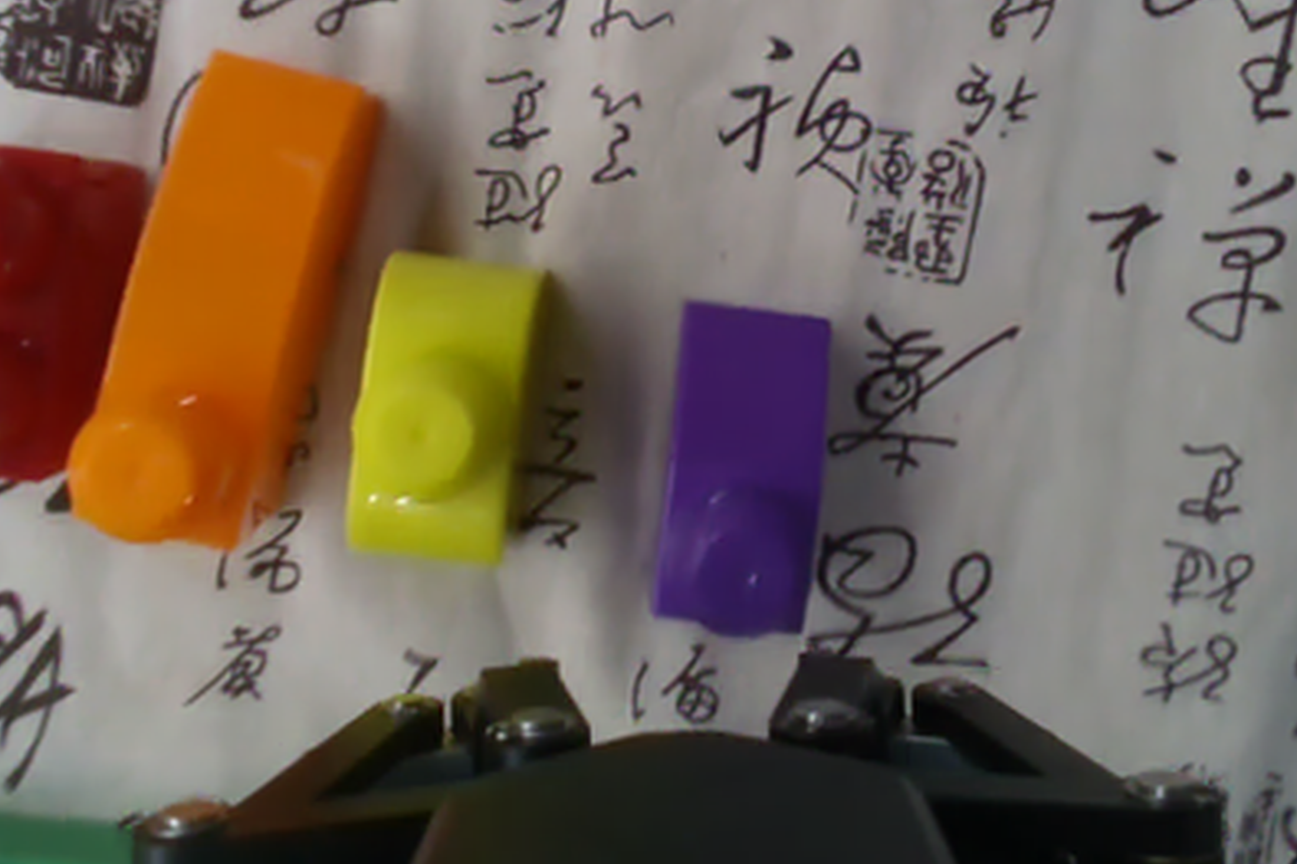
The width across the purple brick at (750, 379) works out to 2.9cm.
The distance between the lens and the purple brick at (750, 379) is 29.7cm.
